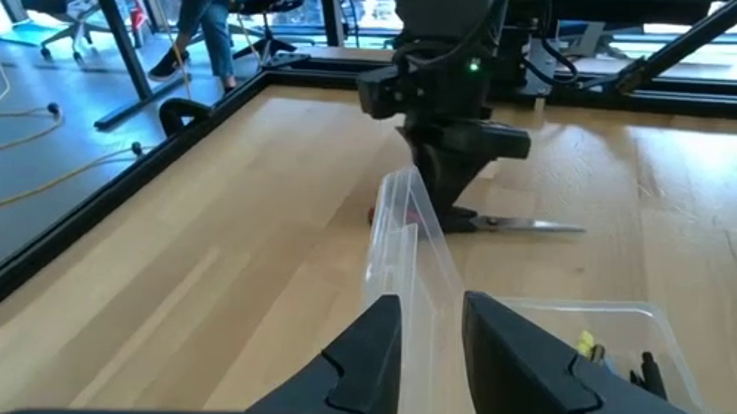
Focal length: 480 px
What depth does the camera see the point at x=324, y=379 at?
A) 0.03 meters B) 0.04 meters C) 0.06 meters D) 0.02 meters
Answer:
C
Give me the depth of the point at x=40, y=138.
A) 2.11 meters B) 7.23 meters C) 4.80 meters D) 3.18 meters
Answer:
D
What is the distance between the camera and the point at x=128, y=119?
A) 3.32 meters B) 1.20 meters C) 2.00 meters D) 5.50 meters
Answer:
A
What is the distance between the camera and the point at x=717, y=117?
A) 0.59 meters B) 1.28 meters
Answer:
A
